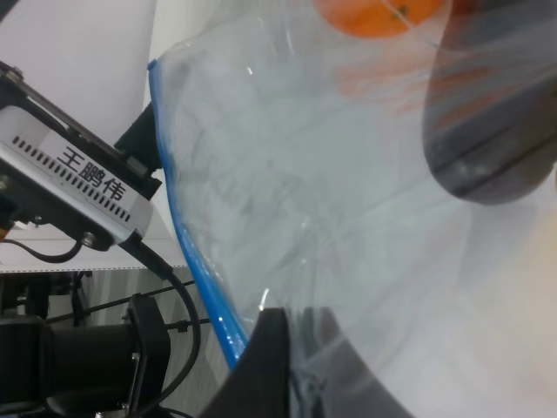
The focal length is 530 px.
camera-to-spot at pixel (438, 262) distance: 287 millimeters.
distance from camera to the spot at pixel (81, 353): 605 millimeters.
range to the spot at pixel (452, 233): 280 millimeters.
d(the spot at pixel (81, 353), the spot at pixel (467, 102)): 509 millimeters.
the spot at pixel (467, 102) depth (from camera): 278 millimeters.
